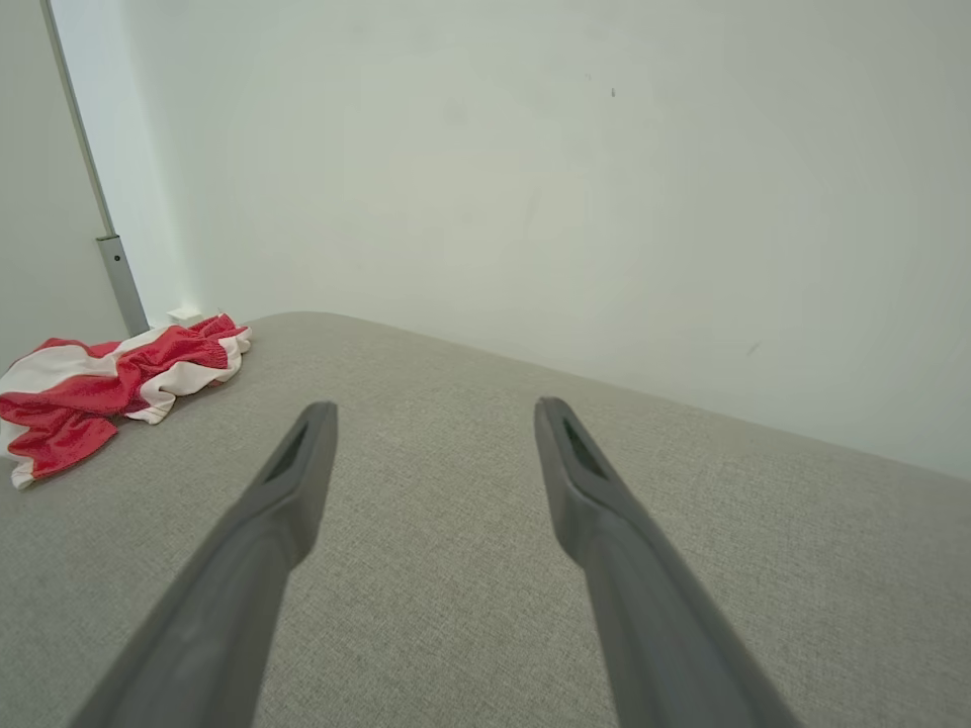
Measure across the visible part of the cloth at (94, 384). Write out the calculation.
Real size ~ 23.3 cm
Opposite edges: (0, 432), (230, 318)
Apparent size = sqrt((230 - 0)**2 + (432 - 318)**2) = 257 px
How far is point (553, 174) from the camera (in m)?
0.576
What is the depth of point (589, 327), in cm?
62.4
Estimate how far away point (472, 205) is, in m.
0.652
